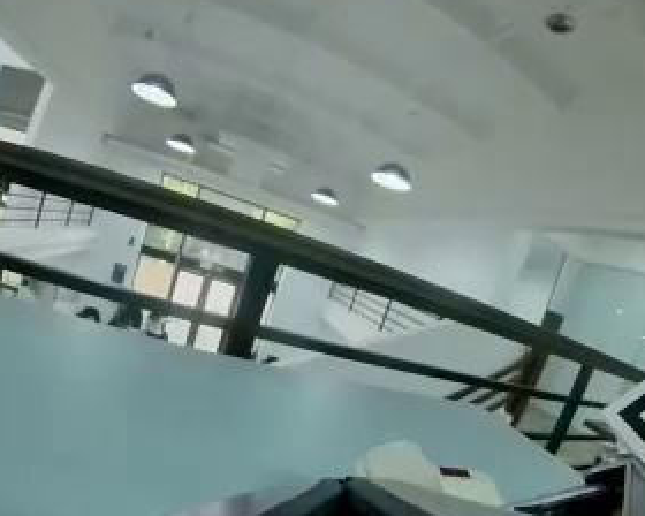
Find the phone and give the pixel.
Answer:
[425, 468]

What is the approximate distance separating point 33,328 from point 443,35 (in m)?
4.180

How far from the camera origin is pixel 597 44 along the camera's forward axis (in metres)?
2.454

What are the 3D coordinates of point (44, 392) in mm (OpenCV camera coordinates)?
(-333, 150, 337)

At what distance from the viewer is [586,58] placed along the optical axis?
2678 millimetres

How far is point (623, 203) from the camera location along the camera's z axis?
2.586 m

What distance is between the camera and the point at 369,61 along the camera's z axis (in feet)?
13.633

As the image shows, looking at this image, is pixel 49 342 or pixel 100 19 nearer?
pixel 49 342

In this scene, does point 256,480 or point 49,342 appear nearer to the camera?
point 256,480

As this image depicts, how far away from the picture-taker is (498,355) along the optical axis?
115.57 inches

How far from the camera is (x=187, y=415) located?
16.43 inches

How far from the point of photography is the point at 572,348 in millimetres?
1103

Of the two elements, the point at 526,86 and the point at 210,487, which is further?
the point at 526,86

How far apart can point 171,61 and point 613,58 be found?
18.206ft

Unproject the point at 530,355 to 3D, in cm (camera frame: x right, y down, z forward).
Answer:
(202.3, 92.2, 294.1)

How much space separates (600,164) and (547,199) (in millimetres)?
689

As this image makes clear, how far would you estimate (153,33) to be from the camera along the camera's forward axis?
421.0cm

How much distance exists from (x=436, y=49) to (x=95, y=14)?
4164 millimetres
